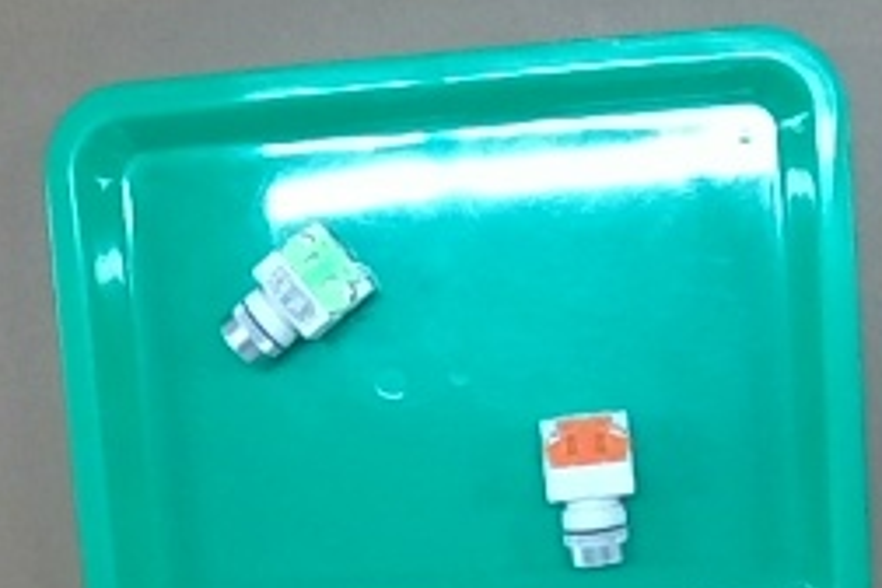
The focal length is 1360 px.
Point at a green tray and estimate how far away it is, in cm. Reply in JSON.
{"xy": [593, 222], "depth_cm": 58.0}
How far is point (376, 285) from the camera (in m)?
0.588
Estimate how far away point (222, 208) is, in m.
0.591
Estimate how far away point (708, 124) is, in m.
0.572
